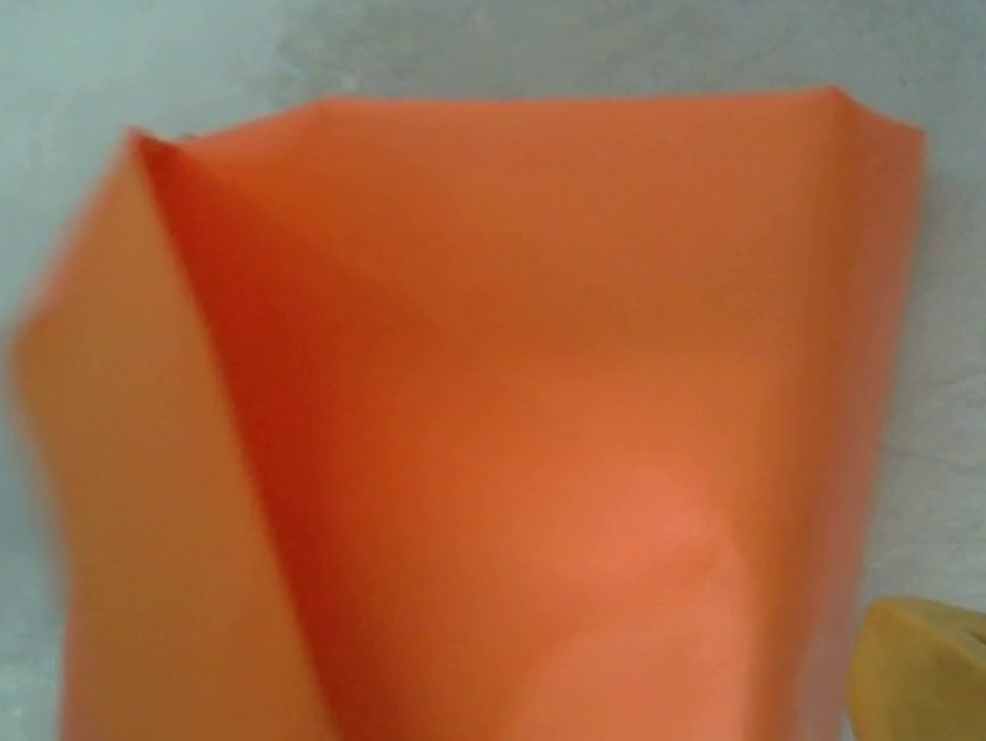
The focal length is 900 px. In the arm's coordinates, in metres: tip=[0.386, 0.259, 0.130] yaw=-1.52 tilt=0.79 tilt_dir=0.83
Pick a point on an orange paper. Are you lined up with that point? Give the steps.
Orange paper: at (453, 423)
Where the gripper would land, going straight down: (584, 563)
Error right in the picture ≈ -0.021 m
Error up in the picture ≈ 0.020 m
Picture right, in the arm's axes = (cos(yaw), sin(yaw)) = (cos(-1.52), sin(-1.52)) = (0.051, -0.999)
Picture up, in the arm's axes = (-sin(yaw), cos(yaw)) = (0.999, 0.051)
Move = error right * picture right + error up * picture up = -0.021 * (0.051, -0.999) + 0.020 * (0.999, 0.051) = (0.019, 0.022) m
New position = tip + move = (0.386, 0.259) + (0.019, 0.022) = (0.405, 0.281) m
Length of the move = sqrt(0.019^2 + 0.022^2) = 0.029 m
Lined up (within 0.02 m)? 0.029 >= 0.02, so no
